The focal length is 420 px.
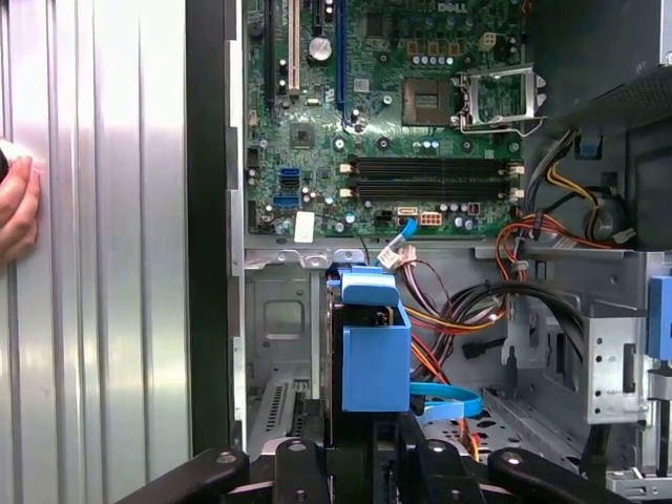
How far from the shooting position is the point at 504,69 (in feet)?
1.15

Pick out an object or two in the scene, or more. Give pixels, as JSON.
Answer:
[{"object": "thin blue data cable", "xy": [447, 400]}]

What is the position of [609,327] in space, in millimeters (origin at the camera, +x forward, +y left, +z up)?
(231, -154, -39)

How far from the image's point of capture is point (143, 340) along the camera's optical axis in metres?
0.38

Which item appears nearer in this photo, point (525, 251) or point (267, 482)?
point (267, 482)

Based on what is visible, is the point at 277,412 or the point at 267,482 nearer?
the point at 267,482

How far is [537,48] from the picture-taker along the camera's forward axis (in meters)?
0.35

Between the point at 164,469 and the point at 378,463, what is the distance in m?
0.35

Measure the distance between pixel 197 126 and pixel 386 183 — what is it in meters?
0.19

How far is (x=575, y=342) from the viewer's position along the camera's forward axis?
273 millimetres

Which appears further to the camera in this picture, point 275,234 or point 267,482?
point 275,234

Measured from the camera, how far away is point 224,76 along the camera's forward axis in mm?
205

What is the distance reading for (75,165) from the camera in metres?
0.37

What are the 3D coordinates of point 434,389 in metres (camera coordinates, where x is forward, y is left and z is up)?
(0.273, -0.065, -0.087)

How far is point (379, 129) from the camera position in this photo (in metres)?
0.37

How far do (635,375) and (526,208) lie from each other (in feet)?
0.57

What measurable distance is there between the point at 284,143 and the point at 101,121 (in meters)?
0.17

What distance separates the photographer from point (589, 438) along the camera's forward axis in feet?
0.83
